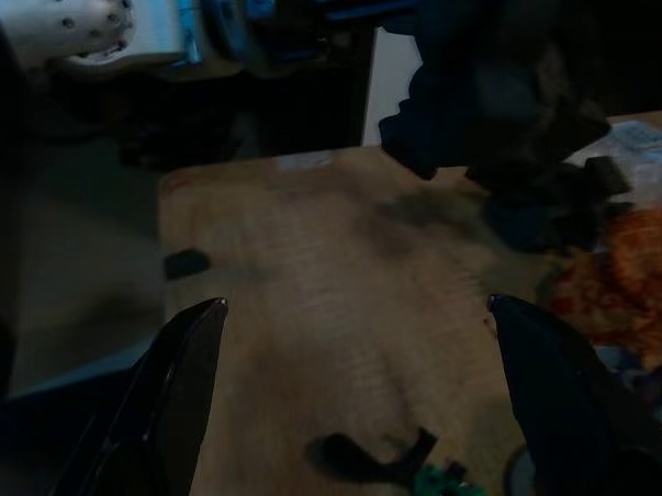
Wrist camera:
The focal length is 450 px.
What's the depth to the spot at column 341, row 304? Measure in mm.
Close to 303 mm.
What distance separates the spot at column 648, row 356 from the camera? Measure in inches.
Its depth is about 10.2 in.
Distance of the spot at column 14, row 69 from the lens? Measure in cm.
Somewhere near 20.3 cm.
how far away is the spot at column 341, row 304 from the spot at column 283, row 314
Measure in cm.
I get 4.0 cm.
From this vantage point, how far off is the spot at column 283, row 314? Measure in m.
Maybe 0.295 m.
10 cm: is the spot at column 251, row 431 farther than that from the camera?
yes
